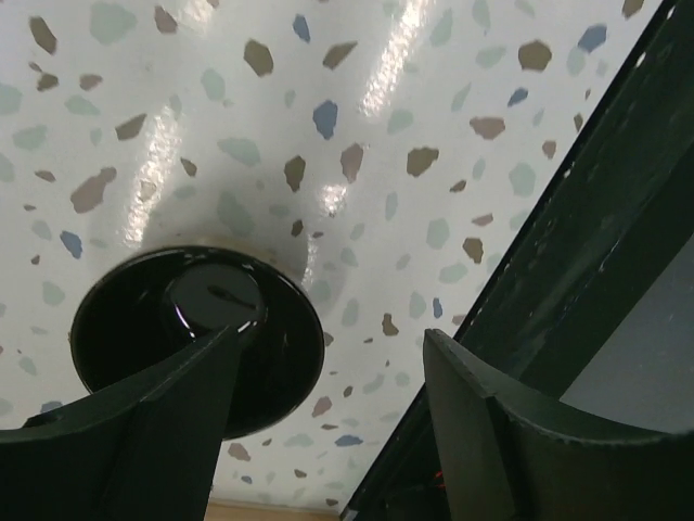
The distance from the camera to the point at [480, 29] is 20.7cm.
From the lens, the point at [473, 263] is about 26.9cm away.
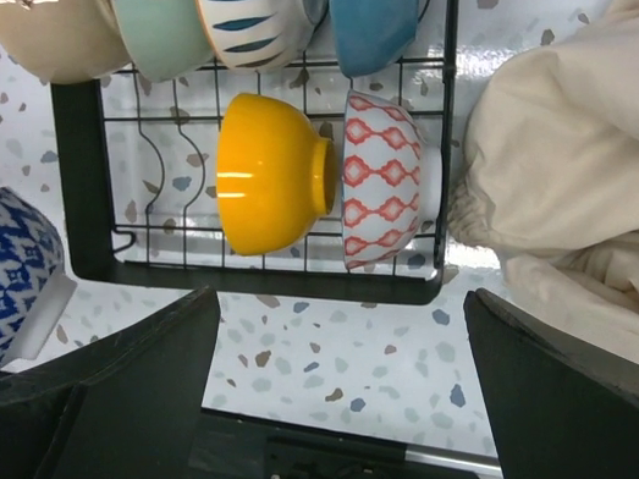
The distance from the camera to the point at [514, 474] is 10.5cm.
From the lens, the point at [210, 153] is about 41.1cm away.
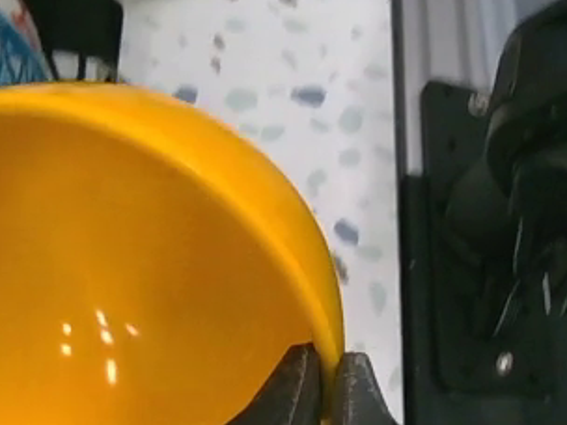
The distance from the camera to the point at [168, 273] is 19.3cm.
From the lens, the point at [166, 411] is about 18.9cm away.
